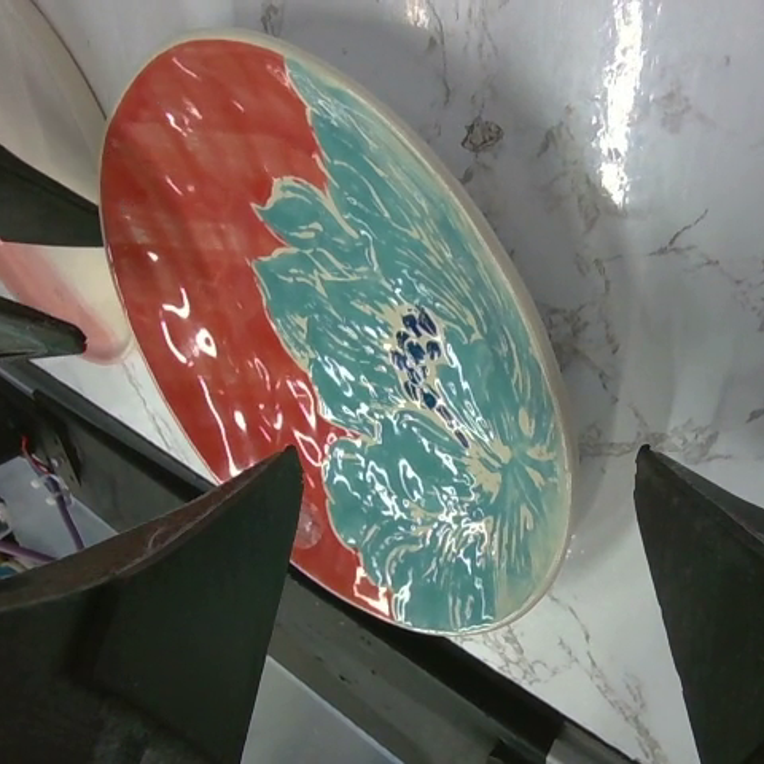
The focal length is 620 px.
am i left of the marble located at [729, 194]
Write 1 for yes and 0 for no. 1
How far ahead of the fingertips, along the approach axis, is the marble located at [729, 194] (cm)? Reply in plain English. Along where the gripper points, the separation between its tips and the marble located at [729, 194] is 3.5 cm.
